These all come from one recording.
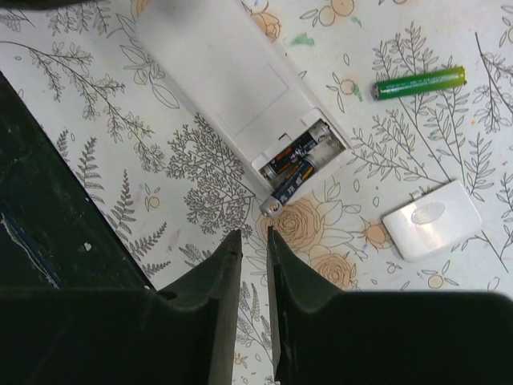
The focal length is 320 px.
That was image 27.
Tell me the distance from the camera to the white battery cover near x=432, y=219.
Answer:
0.182 metres
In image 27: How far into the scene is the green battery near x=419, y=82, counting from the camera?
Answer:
0.163 metres
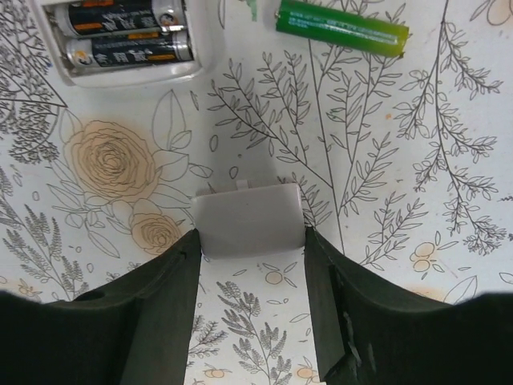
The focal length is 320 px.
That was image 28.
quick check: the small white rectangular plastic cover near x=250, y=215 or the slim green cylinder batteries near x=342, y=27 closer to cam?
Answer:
The slim green cylinder batteries
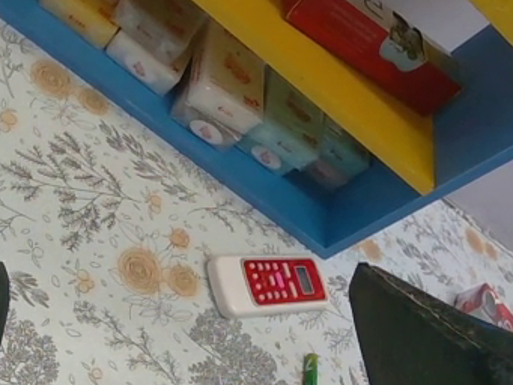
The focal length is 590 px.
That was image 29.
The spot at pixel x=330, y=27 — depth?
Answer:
0.503 metres
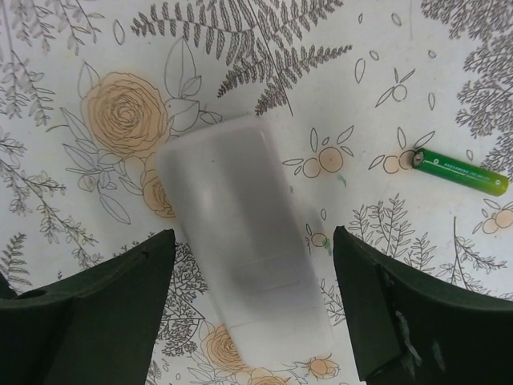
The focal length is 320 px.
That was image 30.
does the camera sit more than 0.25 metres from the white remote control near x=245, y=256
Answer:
No
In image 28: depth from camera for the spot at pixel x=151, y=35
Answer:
0.102 metres
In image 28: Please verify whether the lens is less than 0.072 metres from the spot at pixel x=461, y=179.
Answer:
No
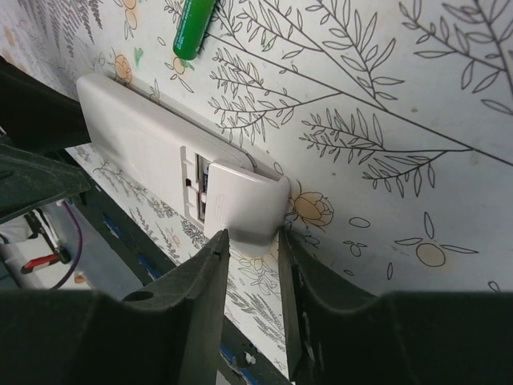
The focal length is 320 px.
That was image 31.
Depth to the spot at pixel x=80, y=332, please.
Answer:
0.032 metres
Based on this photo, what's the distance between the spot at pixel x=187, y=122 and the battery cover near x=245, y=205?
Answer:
0.052 metres
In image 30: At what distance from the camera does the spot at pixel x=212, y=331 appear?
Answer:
0.189 metres
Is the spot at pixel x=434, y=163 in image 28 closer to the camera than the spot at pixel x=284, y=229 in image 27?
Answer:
Yes
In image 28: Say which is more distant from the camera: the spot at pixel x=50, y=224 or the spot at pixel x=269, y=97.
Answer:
The spot at pixel x=50, y=224
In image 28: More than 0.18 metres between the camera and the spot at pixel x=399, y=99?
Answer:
No
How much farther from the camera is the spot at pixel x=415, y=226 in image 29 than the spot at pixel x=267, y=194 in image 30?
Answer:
0.641 metres
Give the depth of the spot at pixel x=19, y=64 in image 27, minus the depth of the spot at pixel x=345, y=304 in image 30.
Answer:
0.069 metres
